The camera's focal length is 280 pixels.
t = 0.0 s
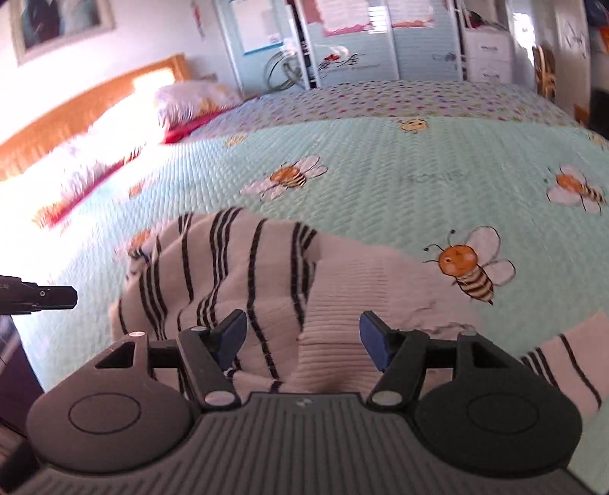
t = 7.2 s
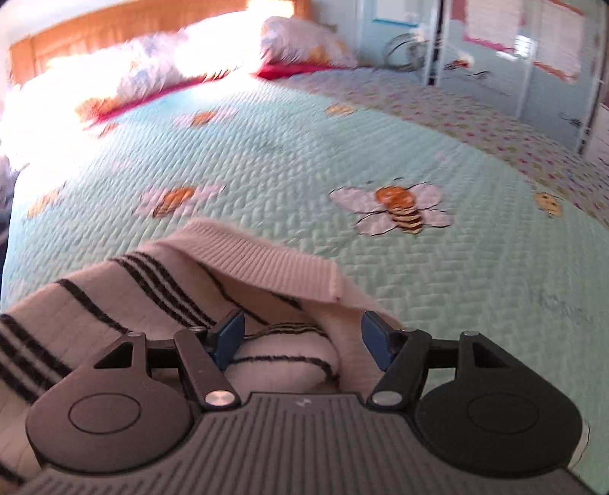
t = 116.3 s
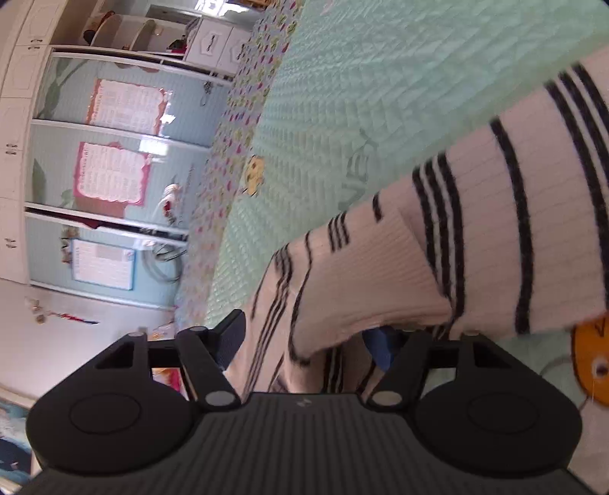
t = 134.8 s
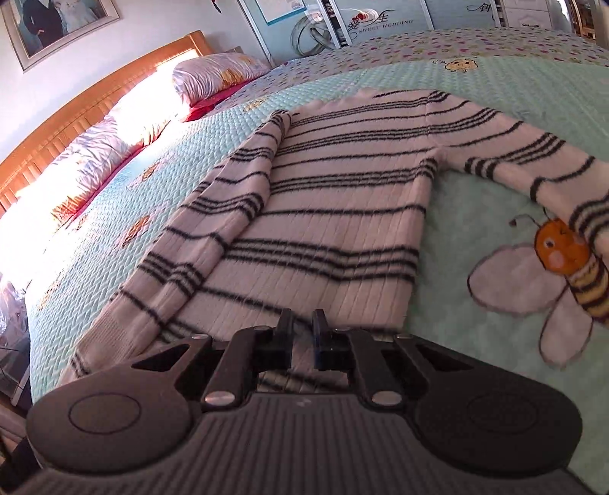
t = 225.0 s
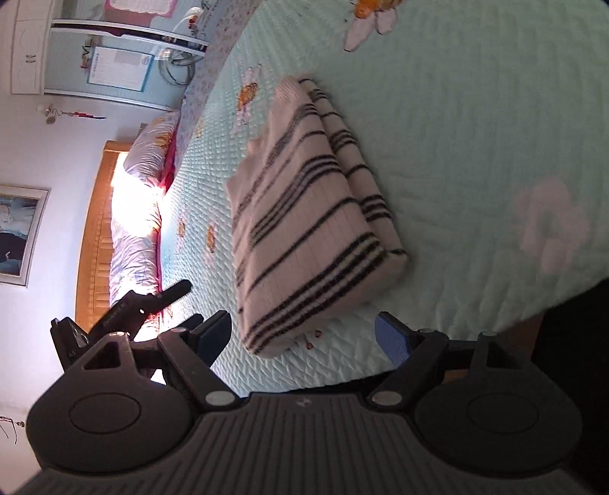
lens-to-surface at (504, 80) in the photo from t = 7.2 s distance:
140.4 cm.
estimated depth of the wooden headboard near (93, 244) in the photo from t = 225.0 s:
136.1 cm.
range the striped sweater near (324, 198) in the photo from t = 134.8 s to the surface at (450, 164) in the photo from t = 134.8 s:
11.4 cm.
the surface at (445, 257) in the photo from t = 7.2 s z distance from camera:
31.7 cm.
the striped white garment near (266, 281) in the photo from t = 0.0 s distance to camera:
23.7 cm.
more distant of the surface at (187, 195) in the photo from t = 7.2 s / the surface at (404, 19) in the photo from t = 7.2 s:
The surface at (404, 19) in the photo from t = 7.2 s.
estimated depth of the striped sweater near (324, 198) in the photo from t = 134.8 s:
23.8 cm.
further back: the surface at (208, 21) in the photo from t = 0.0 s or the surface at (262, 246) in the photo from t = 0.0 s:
The surface at (208, 21) in the photo from t = 0.0 s.
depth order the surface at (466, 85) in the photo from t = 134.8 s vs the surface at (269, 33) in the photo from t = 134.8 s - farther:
The surface at (269, 33) in the photo from t = 134.8 s.
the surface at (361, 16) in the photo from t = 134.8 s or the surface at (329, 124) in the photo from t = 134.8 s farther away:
The surface at (361, 16) in the photo from t = 134.8 s.
